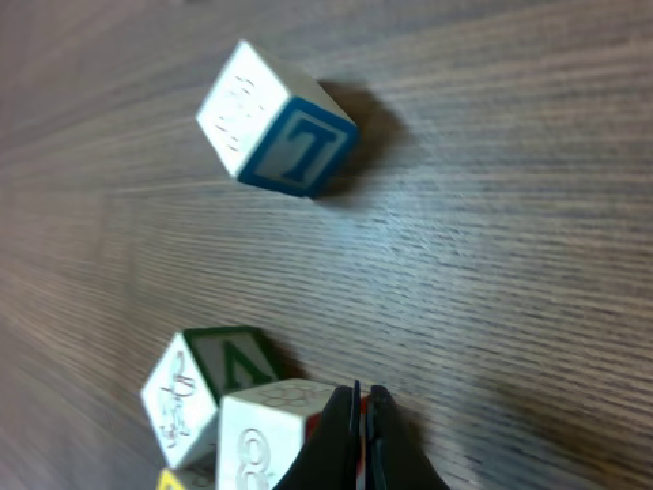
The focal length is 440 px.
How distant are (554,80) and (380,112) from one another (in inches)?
1.94

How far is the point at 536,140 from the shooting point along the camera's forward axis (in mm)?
100

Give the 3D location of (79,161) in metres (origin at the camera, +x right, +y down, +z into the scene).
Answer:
(-0.149, -0.051, 0.278)

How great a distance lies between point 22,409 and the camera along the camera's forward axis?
0.301 meters

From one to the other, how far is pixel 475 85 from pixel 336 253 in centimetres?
6.2

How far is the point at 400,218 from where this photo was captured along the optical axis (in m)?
0.123

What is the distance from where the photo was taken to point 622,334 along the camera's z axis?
0.280 ft

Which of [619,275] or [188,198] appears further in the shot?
[188,198]

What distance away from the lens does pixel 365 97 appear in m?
0.135

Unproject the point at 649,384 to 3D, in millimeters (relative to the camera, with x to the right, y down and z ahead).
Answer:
(64, 28, 82)

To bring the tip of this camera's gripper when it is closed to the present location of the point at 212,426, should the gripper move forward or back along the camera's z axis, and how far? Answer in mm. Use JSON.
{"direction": "forward", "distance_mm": 31}

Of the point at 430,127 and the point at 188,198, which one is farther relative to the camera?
the point at 188,198

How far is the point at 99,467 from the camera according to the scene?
0.225 metres

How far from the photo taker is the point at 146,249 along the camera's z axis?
0.214m

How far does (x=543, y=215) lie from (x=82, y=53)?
305 millimetres

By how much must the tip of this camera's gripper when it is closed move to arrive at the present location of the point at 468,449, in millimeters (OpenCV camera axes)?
(27, 15, 10)

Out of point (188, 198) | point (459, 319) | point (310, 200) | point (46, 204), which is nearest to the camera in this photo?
point (459, 319)

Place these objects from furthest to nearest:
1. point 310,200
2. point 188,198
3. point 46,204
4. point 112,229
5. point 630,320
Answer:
1. point 46,204
2. point 112,229
3. point 188,198
4. point 310,200
5. point 630,320

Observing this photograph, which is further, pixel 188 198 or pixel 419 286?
pixel 188 198

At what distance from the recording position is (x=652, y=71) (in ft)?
0.281

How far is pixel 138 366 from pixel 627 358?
0.643 ft

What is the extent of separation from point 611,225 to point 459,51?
60mm

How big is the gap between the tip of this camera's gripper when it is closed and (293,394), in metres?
0.033

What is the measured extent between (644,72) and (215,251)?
0.487ft

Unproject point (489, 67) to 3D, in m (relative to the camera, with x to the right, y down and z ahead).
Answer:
(0.042, -0.045, 0.109)

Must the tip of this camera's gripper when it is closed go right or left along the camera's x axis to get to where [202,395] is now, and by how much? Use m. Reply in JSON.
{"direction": "left", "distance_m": 0.042}

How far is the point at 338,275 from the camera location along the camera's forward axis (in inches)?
5.36
